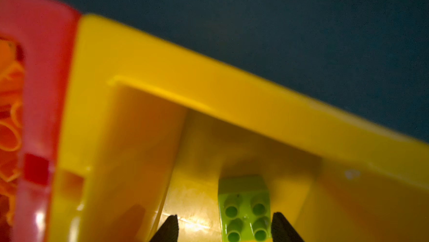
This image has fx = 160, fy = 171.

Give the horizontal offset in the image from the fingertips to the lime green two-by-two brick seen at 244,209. Right by 1.6 cm
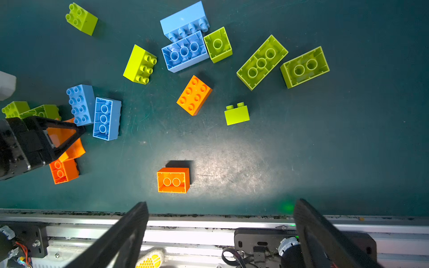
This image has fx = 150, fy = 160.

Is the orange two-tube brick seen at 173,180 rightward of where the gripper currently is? No
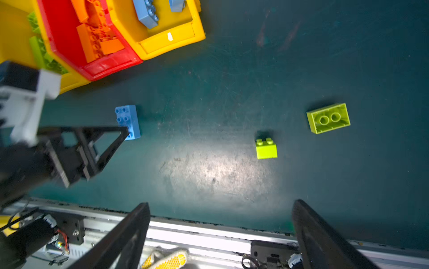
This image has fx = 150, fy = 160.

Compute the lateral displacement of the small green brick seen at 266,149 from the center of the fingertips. Right by 8.6 cm
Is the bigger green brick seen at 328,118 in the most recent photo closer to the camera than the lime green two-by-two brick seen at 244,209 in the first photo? No
